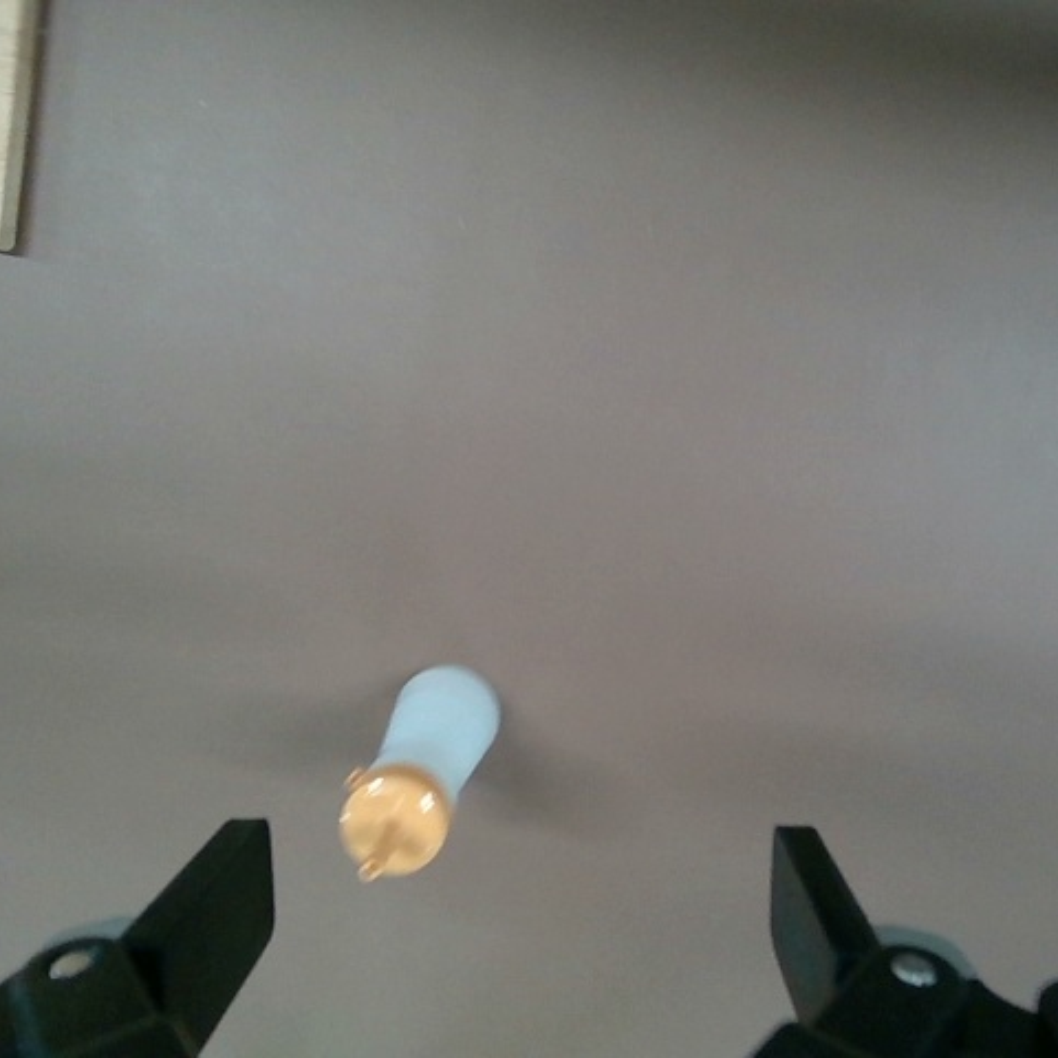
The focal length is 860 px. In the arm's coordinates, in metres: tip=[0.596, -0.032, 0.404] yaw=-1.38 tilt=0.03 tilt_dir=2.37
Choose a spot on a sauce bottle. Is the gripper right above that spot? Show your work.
Sauce bottle: pixel (426, 772)
Where the gripper would land: (579, 541)
Error right in the picture ≈ -0.077 m
Error up in the picture ≈ -0.102 m
Picture right, in the arm's axes = (cos(yaw), sin(yaw)) = (cos(-1.38), sin(-1.38)) = (0.190, -0.982)
Picture up, in the arm's axes = (-sin(yaw), cos(yaw)) = (0.982, 0.190)
Move = error right × picture right + error up × picture up = -0.077 × (0.190, -0.982) + (-0.102) × (0.982, 0.190) = (-0.115, 0.056) m
Goal = tip + move = (0.596, -0.032) + (-0.115, 0.056) = (0.481, 0.024) m
Length of the move = √((-0.115)² + 0.056²) = 0.128 m
Lined up (within 0.02 m)? 0.128 ≥ 0.02, so no
